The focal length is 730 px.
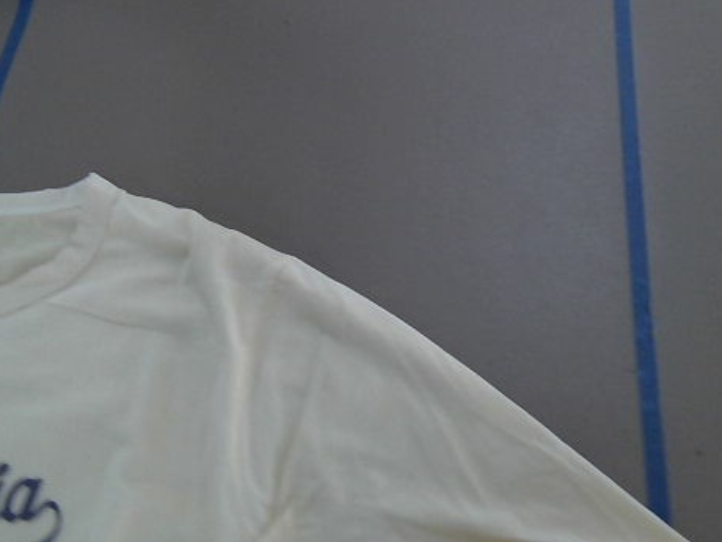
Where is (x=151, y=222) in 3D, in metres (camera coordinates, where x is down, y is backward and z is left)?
(-0.028, -0.423, 0.121)

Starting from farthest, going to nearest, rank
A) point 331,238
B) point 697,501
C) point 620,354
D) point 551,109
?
point 551,109 > point 331,238 > point 620,354 > point 697,501

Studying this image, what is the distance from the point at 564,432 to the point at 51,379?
266mm

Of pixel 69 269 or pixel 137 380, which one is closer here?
pixel 137 380

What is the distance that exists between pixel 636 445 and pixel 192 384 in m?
0.224

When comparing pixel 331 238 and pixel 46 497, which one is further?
pixel 331 238

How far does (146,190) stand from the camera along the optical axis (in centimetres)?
43.4

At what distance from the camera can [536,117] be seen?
0.435 meters

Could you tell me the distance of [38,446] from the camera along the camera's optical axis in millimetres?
368

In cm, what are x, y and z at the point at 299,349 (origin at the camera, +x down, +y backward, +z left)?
(4.1, -38.1, 3.3)

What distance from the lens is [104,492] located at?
354 mm

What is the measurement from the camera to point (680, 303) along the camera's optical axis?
377 mm

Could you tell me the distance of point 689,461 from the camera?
13.49 inches

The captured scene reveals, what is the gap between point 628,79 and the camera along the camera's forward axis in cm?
44.1

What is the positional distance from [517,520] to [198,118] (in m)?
0.298

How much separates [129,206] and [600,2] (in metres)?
0.322

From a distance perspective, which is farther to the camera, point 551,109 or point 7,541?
point 551,109

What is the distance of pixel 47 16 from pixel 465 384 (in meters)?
0.379

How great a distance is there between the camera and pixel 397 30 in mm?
473

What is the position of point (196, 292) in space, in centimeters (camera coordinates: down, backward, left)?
(1.2, -40.0, 9.0)

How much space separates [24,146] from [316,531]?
0.298m

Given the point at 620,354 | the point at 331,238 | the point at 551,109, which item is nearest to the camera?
the point at 620,354

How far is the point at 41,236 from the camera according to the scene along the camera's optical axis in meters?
0.426
